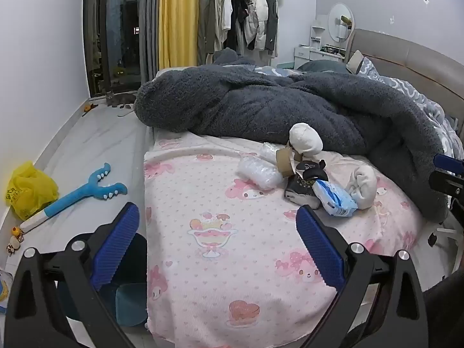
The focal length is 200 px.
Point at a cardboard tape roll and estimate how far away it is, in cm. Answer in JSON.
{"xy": [285, 162], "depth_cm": 27.4}
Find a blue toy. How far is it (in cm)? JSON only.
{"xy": [87, 191], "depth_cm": 79.9}
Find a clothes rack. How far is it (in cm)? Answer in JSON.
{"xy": [244, 15], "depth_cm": 163.7}
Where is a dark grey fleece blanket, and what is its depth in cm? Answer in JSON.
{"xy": [282, 104], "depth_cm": 41.4}
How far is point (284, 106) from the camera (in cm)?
40.9
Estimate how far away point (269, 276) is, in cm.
16.8
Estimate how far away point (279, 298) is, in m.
0.148
